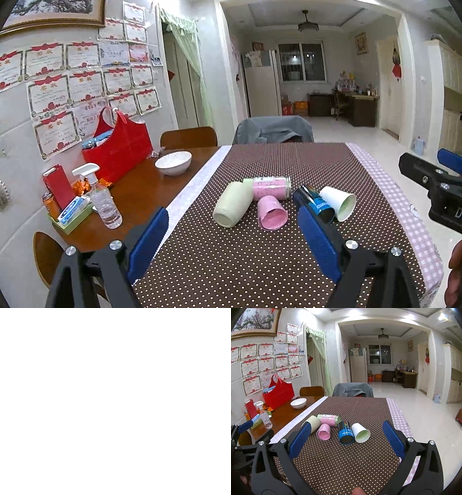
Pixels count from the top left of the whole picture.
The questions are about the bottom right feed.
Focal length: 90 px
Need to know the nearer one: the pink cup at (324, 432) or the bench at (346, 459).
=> The bench
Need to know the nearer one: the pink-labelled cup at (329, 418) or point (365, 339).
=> The pink-labelled cup at (329, 418)
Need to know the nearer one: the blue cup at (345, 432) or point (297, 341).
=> The blue cup at (345, 432)
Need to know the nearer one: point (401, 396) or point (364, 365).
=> Point (401, 396)
